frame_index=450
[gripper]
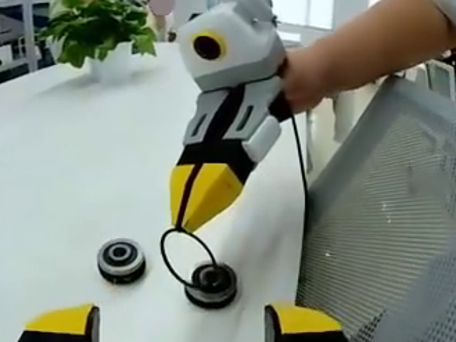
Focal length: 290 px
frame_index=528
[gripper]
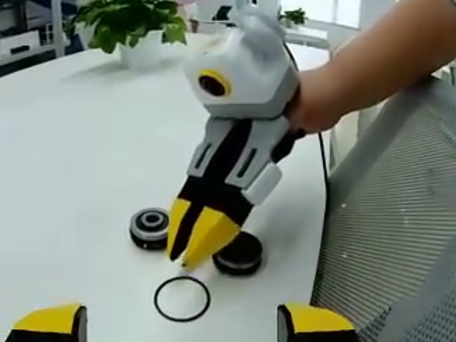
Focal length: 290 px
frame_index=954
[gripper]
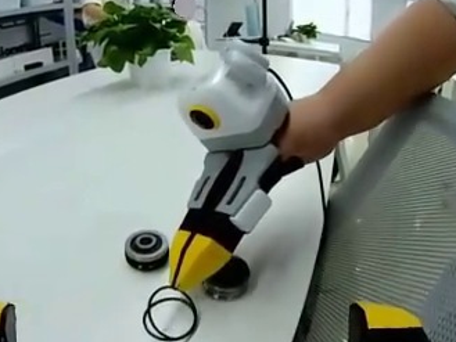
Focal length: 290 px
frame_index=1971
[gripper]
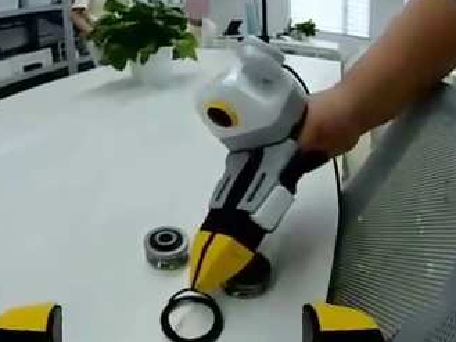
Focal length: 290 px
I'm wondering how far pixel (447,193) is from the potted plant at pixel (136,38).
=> 86.7 cm
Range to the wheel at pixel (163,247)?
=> 24.8 cm
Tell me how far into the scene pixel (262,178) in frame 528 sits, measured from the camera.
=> 20.6 cm
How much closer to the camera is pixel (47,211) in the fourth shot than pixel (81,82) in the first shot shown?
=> 54.8 cm
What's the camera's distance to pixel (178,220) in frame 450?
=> 18.3 cm
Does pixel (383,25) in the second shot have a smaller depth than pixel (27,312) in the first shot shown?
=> no
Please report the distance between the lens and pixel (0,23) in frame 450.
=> 189.7 cm
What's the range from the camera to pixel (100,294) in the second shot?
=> 20.5 cm
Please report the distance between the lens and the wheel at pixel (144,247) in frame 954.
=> 25.6 cm
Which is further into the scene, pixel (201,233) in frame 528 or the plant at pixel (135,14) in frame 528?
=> the plant at pixel (135,14) in frame 528
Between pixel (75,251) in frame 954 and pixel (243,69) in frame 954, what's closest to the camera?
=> pixel (243,69) in frame 954
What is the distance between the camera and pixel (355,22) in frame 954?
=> 449.4 cm
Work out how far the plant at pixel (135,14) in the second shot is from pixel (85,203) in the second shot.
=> 69.4 cm
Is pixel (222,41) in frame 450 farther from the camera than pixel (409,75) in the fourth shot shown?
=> no
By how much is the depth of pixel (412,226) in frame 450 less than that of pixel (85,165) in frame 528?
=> 16.1 cm
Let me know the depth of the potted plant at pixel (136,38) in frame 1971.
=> 79.9 cm
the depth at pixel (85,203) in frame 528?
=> 29.9 cm
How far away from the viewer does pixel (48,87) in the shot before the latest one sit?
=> 100.6 cm
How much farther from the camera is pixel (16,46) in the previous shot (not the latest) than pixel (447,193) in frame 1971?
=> 190.2 cm
